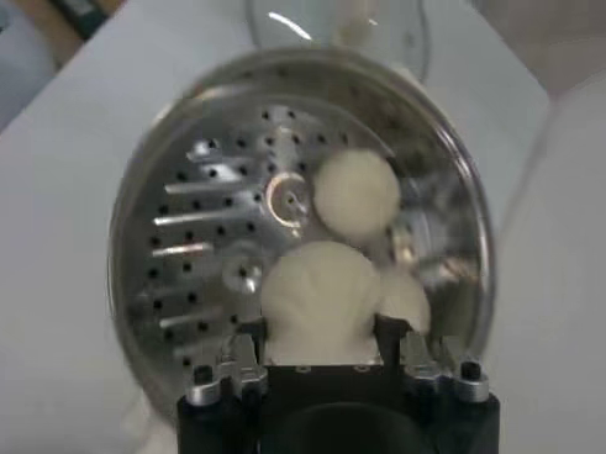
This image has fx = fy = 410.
Operator: Please report the distance between the lens and the surface at (261, 141). Use millimetres.
Robot: approx. 339 millimetres
Operator: Please report the distance between the lens and the surface at (453, 258). Use millimetres.
Robot: approx. 360 millimetres
Operator: Please report the distance between the lens and the surface at (215, 222). Use millimetres.
Robot: approx. 316 millimetres
Operator: Please report the distance between the lens and the surface at (460, 53). Use millimetres.
Robot: approx. 648 millimetres
Operator: Please report the distance between the lens and the surface at (347, 114). Use millimetres.
Robot: approx. 366 millimetres
Operator: Please report the distance between the lens and the surface at (435, 207). Use millimetres.
Robot: approx. 373 millimetres
Operator: How far away does the surface at (475, 211) sit from the point where this was shot? Use millimetres.
Robot: approx. 340 millimetres
